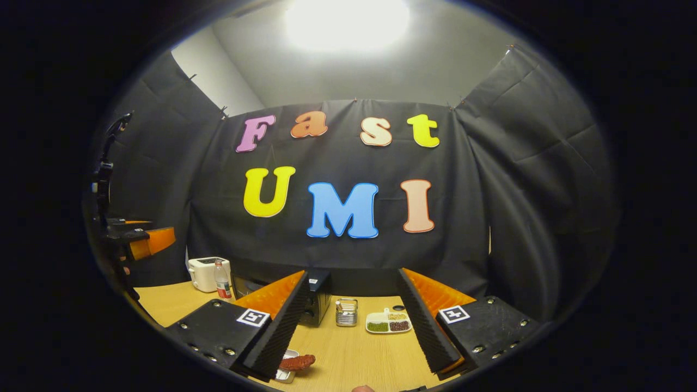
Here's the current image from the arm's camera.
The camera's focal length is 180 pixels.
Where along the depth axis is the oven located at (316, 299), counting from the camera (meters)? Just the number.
0.443
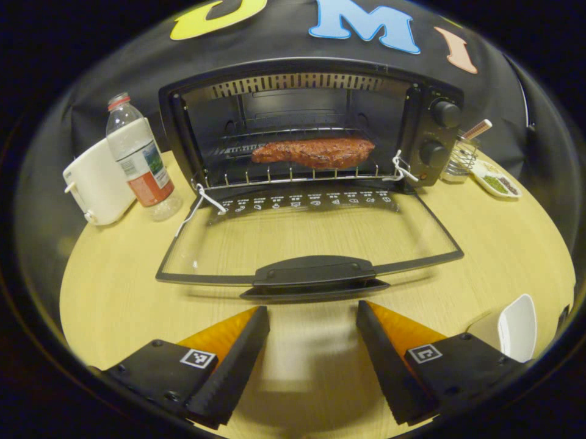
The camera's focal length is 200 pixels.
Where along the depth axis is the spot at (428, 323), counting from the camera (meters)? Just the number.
0.120
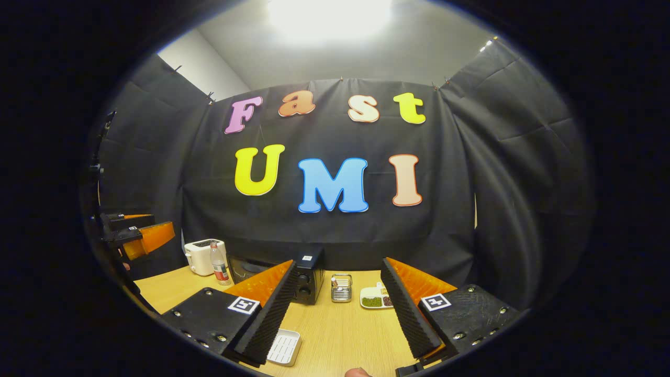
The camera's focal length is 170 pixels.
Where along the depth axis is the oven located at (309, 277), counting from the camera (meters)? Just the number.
0.452
